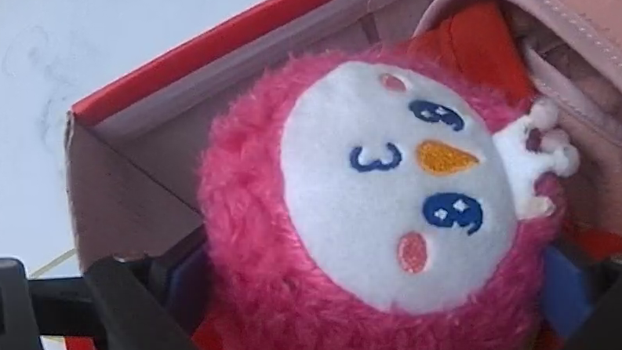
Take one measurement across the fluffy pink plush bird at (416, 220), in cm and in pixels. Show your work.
Real size ≈ 7.6 cm
Edges: (204, 220), (561, 220)
Size in pixels = 561 - 204 = 357 px
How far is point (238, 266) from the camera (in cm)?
11.0
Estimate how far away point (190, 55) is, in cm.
16.7
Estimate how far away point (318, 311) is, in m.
0.103
